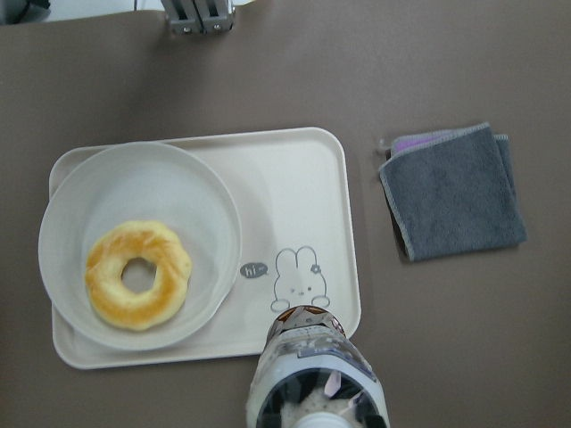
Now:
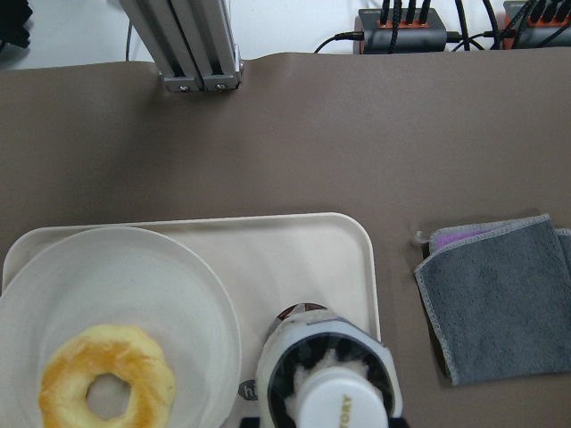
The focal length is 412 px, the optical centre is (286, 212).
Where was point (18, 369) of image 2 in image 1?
[66, 258]
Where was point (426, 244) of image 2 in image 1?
[388, 151]
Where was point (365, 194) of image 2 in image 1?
[339, 113]
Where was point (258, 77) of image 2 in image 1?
[247, 19]
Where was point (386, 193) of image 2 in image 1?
[356, 111]
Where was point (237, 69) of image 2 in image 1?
[230, 12]
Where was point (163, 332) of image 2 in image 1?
[180, 227]
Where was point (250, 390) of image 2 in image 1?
[250, 271]
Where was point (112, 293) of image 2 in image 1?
[137, 199]
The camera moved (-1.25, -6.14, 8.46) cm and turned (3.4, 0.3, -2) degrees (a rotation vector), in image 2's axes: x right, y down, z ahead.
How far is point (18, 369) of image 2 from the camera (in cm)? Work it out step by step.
Same point in image 1: (66, 258)
Lens distortion: small
Without the rotation = (66, 258) rotated by (-3.4, -0.3, 2) degrees = (60, 275)
Shift in y = 275 - 369 = -94 px
Pixels from centre = 275 - 212 = 63 px
Depth = (focal length * move down - pixels from centre * move ahead) / shift = (412 * (-6.14) - 63 * 8.46) / (-94) = (-2529.68 - 532.98) / (-94) = -3062.66 / (-94) = 32.6 cm
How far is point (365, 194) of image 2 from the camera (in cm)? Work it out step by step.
Same point in image 1: (339, 113)
Lens distortion: small
Without the rotation = (339, 113) rotated by (-3.4, -0.3, 2) degrees = (339, 140)
Shift in y = 140 - 194 = -54 px
Pixels from centre = 140 - 212 = -72 px
Depth = (focal length * move down - pixels from centre * move ahead) / shift = (412 * (-6.14) - (-72) * 8.46) / (-54) = (-2529.68 - (-609.12)) / (-54) = -1920.56 / (-54) = 35.6 cm
